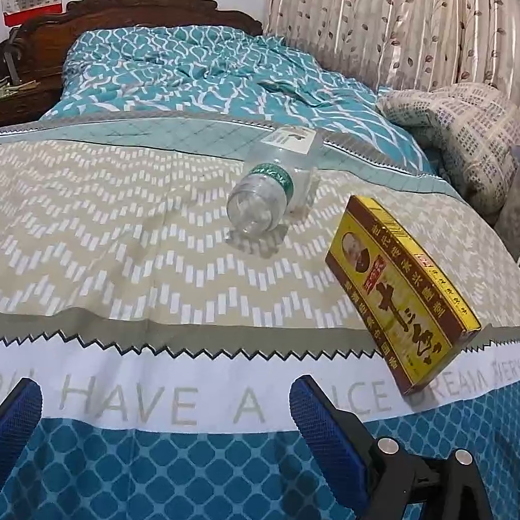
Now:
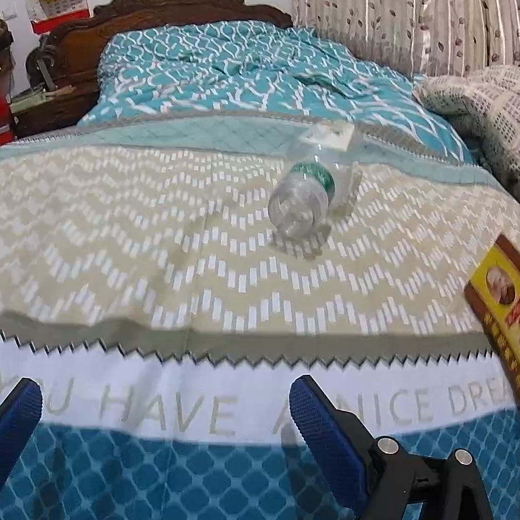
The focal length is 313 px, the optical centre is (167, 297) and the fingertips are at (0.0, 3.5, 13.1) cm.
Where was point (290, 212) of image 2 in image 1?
[249, 212]
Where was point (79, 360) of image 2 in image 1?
[39, 351]
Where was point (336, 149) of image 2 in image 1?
[297, 154]
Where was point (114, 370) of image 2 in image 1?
[73, 361]
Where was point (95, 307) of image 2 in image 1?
[54, 299]
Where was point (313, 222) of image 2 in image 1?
[271, 222]
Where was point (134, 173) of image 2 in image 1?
[95, 169]
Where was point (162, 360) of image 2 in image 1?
[122, 352]
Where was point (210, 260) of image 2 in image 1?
[169, 255]
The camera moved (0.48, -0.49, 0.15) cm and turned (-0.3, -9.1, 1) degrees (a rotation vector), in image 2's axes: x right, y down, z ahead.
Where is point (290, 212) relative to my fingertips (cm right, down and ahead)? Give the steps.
Match in image 1: (249, 212)
Lens distortion: too large to triangulate
Depth ≈ 19.7 cm
Right of the camera ≈ 8.4 cm
Down from the camera ≈ -5.8 cm
Offset = (right, down, depth) − fingertips = (8.4, -5.8, 19.7) − (0.0, 3.5, 13.1) = (8.4, -9.3, 6.6) cm
Between the fingers? no
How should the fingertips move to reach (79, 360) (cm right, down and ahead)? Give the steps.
Match in image 1: (39, 351)
Lens distortion: too large to triangulate
Depth ≈ 16.0 cm
Right of the camera ≈ -4.7 cm
Down from the camera ≈ 3.4 cm
Offset = (right, down, depth) − fingertips = (-4.7, 3.4, 16.0) − (0.0, 3.5, 13.1) = (-4.7, -0.1, 2.9) cm
Between the fingers? no
